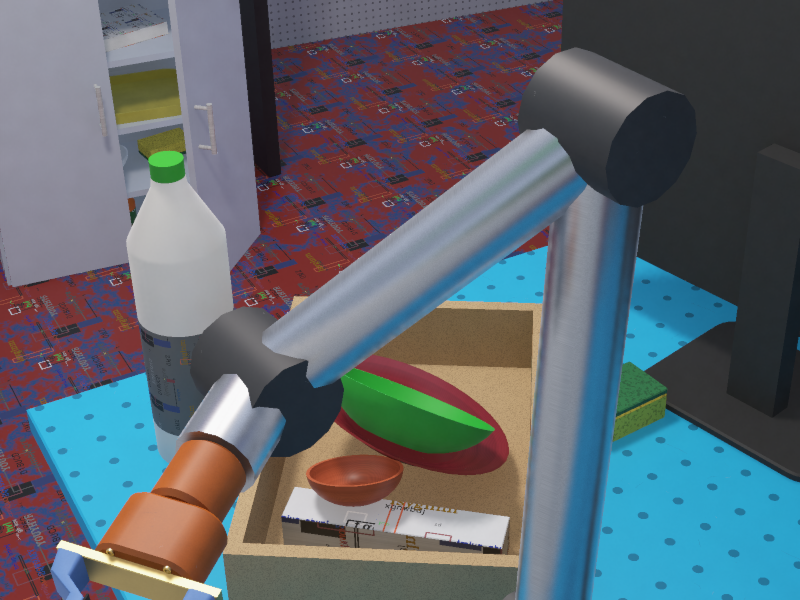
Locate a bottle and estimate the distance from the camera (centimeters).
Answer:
(175,290), 123.5 centimeters

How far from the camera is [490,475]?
1.33m

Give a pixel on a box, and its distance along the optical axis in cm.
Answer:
(391,526), 121.6 cm

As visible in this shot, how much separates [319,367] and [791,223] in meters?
0.60

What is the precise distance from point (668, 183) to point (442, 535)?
1.716ft

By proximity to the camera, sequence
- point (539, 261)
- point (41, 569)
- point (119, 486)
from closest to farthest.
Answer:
point (119, 486) < point (539, 261) < point (41, 569)

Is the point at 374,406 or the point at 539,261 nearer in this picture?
the point at 374,406

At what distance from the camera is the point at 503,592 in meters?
1.14

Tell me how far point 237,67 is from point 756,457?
171.7cm

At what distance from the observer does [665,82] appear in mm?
1348

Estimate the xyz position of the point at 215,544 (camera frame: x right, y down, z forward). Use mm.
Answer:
(-99, 131, 759)

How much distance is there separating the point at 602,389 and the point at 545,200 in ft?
0.44

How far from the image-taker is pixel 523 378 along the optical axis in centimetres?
145.1

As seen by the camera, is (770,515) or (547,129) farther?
(770,515)

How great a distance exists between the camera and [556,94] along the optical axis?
757mm

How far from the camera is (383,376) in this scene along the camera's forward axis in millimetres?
1370

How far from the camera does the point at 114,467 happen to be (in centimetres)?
135.4

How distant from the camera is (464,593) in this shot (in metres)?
1.14

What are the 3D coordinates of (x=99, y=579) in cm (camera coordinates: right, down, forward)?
(-16.2, 15.0, 76.0)
